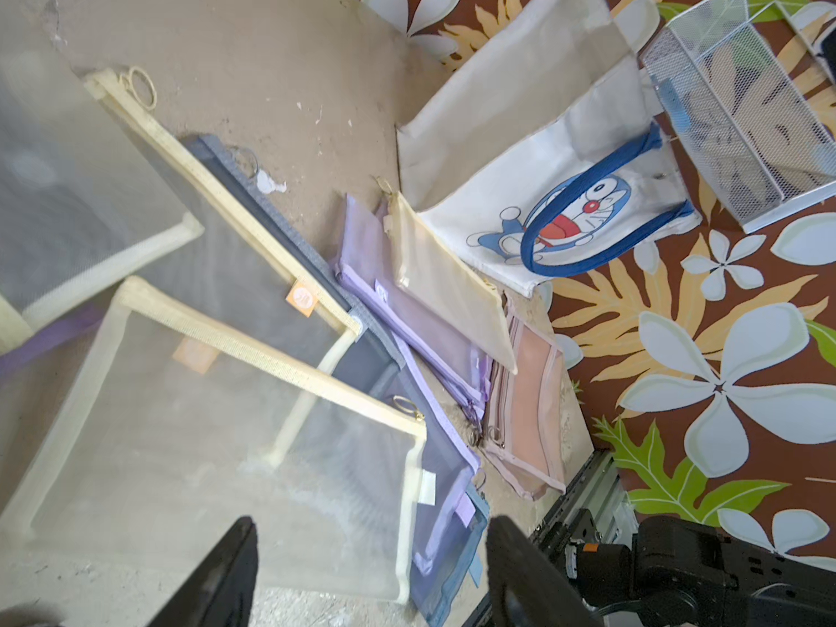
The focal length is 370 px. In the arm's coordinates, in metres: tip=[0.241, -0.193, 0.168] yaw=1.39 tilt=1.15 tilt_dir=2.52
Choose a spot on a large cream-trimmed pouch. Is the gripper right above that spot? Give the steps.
Large cream-trimmed pouch: pixel (219, 449)
Going straight down, the gripper lands at: (174, 542)
Error right in the picture ≈ 0.014 m
Error up in the picture ≈ 0.045 m
Picture right, in the arm's axes = (cos(yaw), sin(yaw)) = (cos(1.39), sin(1.39)) = (0.180, 0.984)
Picture up, in the arm's axes = (-sin(yaw), cos(yaw)) = (-0.984, 0.180)
Move = error right · picture right + error up · picture up = 0.014 · (0.180, 0.984) + 0.045 · (-0.984, 0.180) = (-0.042, 0.022) m
Target = tip + move = (0.241, -0.193) + (-0.042, 0.022) = (0.199, -0.171) m
Length of the move = √((-0.042)² + 0.022²) = 0.047 m
Lined up (within 0.02 m)? 0.047 ≥ 0.02, so no
